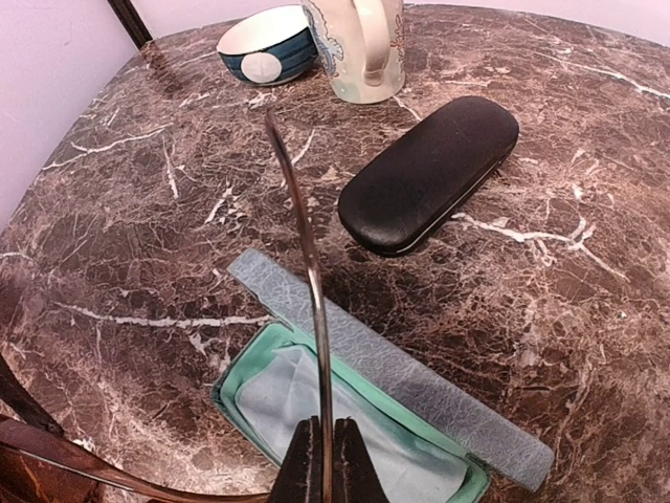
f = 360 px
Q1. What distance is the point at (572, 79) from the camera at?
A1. 28.5 centimeters.

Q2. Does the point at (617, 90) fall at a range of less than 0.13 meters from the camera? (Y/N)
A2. N.

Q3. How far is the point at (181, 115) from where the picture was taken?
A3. 39.4 centimeters.

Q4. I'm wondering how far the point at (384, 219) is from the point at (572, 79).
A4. 28.3 centimeters.

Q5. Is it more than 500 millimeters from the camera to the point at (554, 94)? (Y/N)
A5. N.

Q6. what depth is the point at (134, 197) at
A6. 33.8 centimeters.

